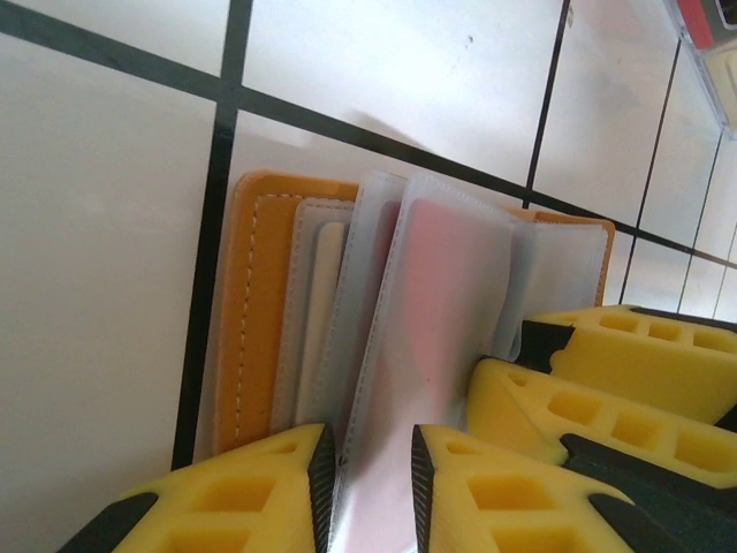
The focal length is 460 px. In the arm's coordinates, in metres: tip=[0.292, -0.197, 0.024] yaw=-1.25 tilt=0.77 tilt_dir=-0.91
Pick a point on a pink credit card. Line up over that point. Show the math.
Pink credit card: at (443, 300)
Going straight down, the gripper lands at: (361, 437)
Error right in the picture ≈ 0.025 m
Error up in the picture ≈ 0.025 m
Picture right, in the arm's axes = (cos(yaw), sin(yaw)) = (cos(-1.25), sin(-1.25)) = (0.315, -0.949)
Picture up, in the arm's axes = (-sin(yaw), cos(yaw)) = (0.949, 0.315)
Move = error right × picture right + error up × picture up = 0.025 × (0.315, -0.949) + 0.025 × (0.949, 0.315) = (0.032, -0.016) m
New position = tip + move = (0.292, -0.197) + (0.032, -0.016) = (0.324, -0.213) m
Distance to move = √(0.032² + (-0.016)²) = 0.036 m
Lined up already (within 0.02 m)? 0.036 ≥ 0.02, so no
